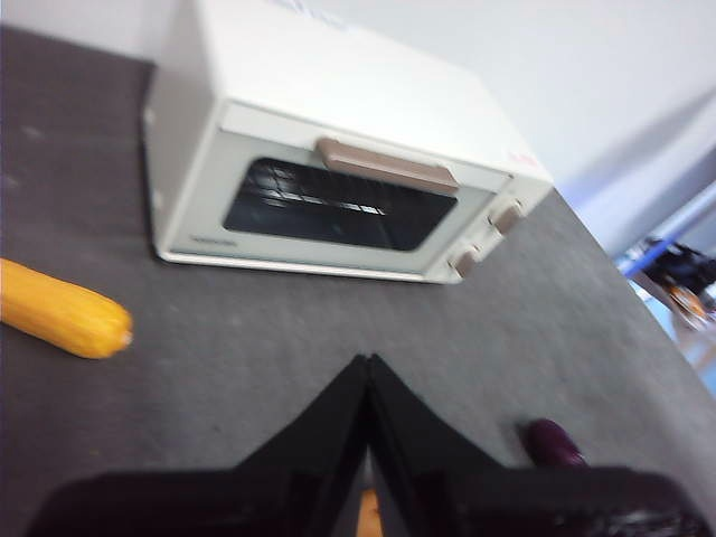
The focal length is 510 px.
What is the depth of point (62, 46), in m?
0.603
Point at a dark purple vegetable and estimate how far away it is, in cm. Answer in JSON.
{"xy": [554, 442], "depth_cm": 53.0}
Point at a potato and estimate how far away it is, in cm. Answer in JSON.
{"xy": [368, 516], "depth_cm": 38.6}
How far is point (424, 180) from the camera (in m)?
0.427
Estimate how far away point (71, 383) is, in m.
0.367
